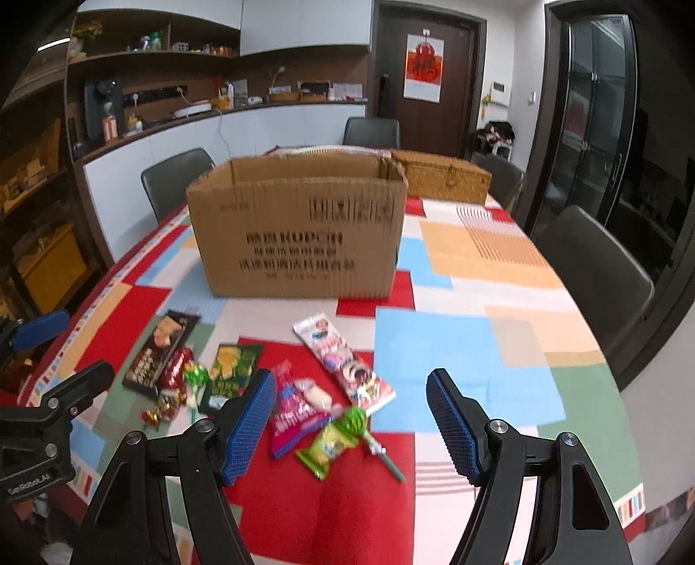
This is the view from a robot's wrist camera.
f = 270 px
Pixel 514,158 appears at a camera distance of one hundred seventy centimetres.
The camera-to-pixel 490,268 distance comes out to forty-one centimetres.
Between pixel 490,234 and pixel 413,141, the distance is two hundred eighteen centimetres.
